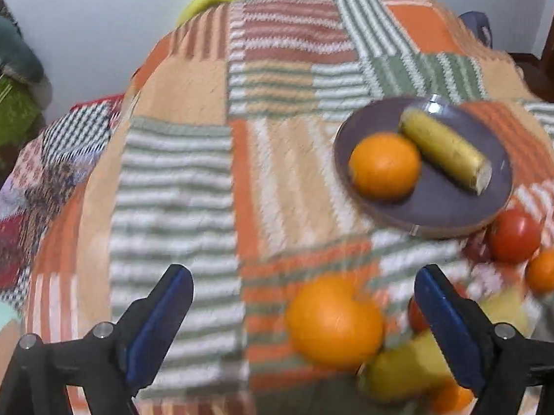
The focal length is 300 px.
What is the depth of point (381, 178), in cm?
24.4
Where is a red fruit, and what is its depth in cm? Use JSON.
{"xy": [512, 237], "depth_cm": 19.5}
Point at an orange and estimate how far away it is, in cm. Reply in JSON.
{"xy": [384, 164], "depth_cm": 24.5}
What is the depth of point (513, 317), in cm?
12.1
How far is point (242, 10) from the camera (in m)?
0.446
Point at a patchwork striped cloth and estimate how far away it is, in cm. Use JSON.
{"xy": [215, 175], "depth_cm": 30.5}
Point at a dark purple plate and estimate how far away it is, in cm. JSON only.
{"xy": [439, 208], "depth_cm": 25.4}
